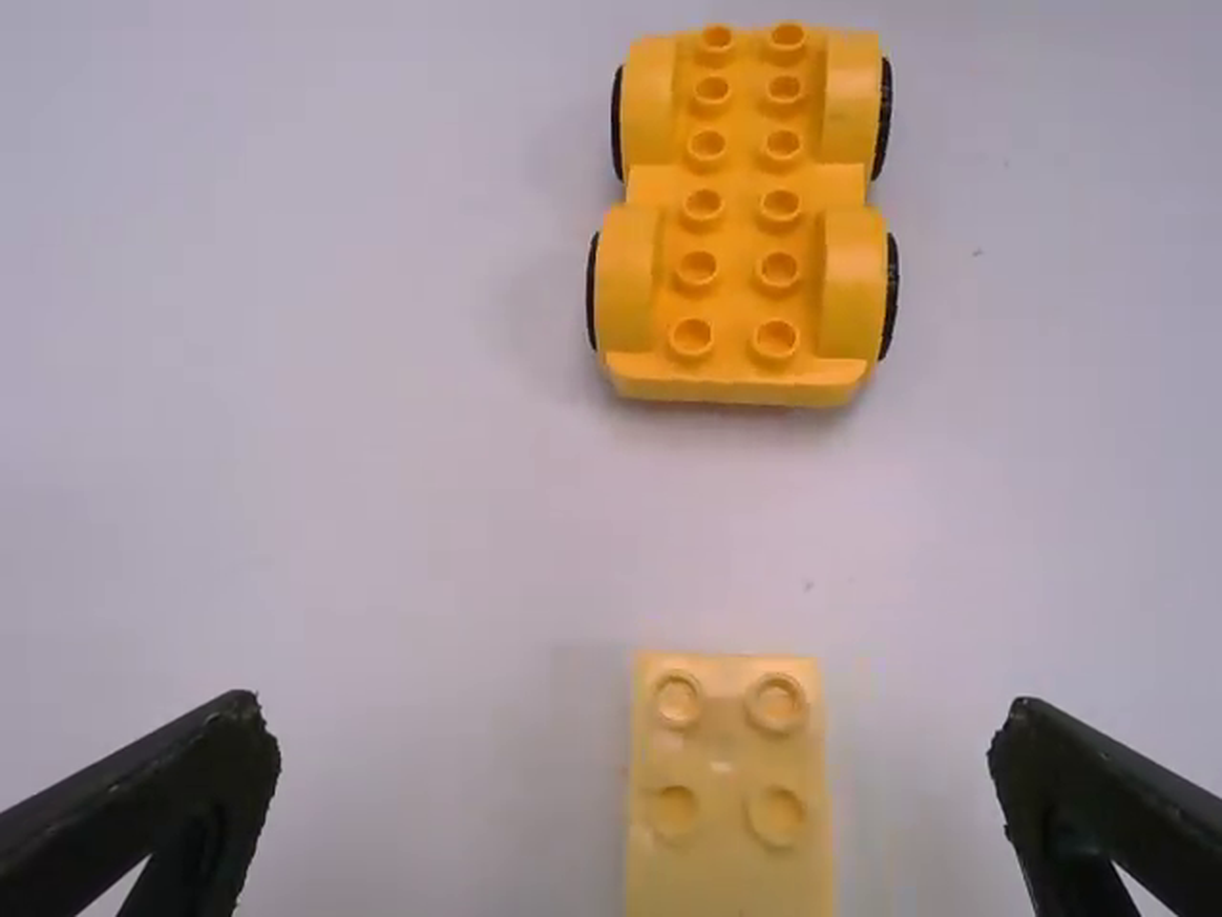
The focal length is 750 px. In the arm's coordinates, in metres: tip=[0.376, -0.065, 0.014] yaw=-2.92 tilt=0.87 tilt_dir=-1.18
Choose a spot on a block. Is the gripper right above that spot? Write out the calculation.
Block: at (728, 782)
Spot straight below the gripper: (665, 745)
Error right in the picture ≈ 0.009 m
Error up in the picture ≈ -0.005 m
Picture right, in the arm's axes = (cos(yaw), sin(yaw)) = (cos(-2.92), sin(-2.92)) = (-0.976, -0.220)
Picture up, in the arm's axes = (-sin(yaw), cos(yaw)) = (0.220, -0.976)
Move = error right × picture right + error up × picture up = 0.009 × (-0.976, -0.220) + (-0.005) × (0.220, -0.976) = (-0.010, 0.003) m
New position = tip + move = (0.376, -0.065) + (-0.010, 0.003) = (0.366, -0.062) m
Length of the move = √((-0.010)² + 0.003²) = 0.010 m
Lined up (within 0.02 m)? 0.010 < 0.02, so yes
